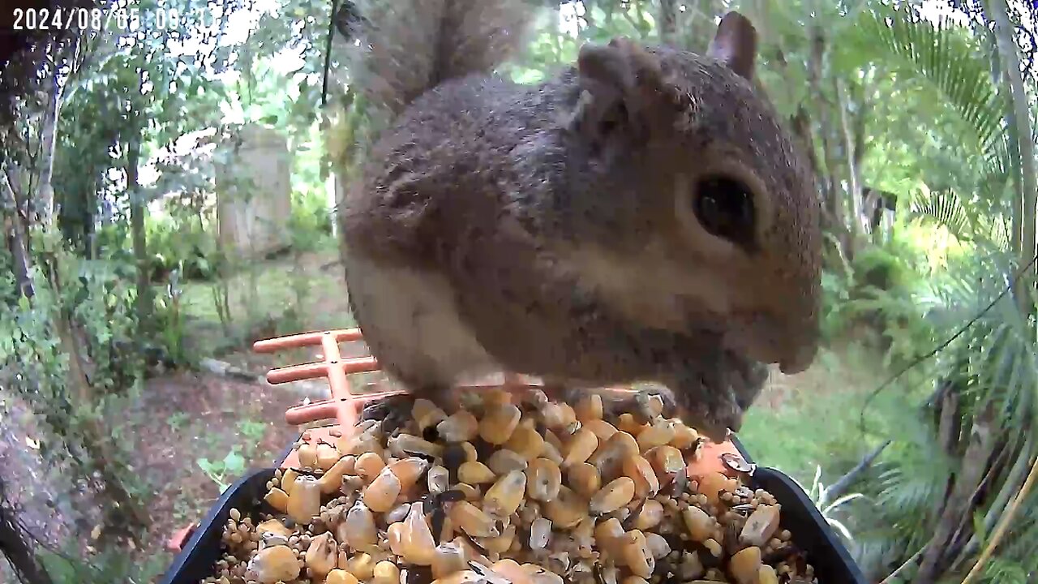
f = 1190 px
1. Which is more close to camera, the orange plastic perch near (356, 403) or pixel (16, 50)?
Pixel (16, 50).
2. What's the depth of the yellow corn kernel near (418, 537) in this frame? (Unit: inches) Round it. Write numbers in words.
Nine inches.
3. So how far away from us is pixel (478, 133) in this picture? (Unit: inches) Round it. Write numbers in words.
Nine inches.
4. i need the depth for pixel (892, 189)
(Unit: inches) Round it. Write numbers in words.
Ten inches.
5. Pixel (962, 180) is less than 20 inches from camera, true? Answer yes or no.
Yes.
